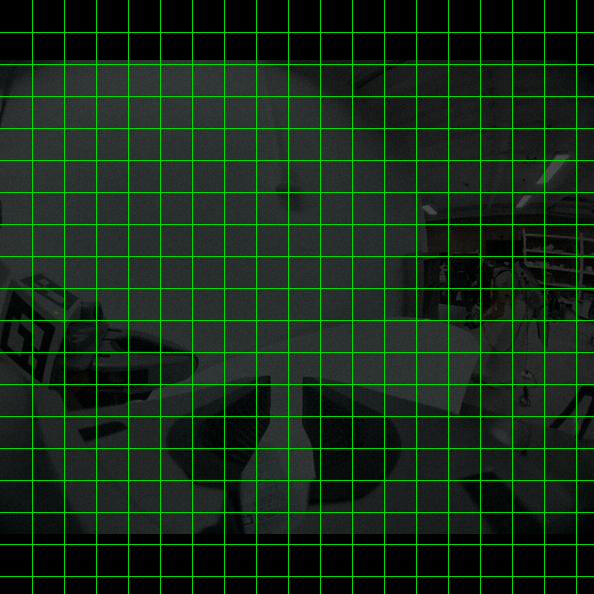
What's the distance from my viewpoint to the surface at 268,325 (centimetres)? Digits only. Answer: 56.2
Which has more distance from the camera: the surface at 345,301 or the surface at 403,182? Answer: surface at 403,182
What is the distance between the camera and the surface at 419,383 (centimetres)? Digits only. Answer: 30.8
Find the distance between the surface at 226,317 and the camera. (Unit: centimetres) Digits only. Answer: 47.5
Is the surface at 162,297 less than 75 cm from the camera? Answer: yes
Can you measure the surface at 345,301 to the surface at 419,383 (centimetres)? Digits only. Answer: 51.5
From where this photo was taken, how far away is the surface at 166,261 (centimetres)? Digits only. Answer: 35.9
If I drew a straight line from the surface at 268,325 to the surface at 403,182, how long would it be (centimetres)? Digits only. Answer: 166.1
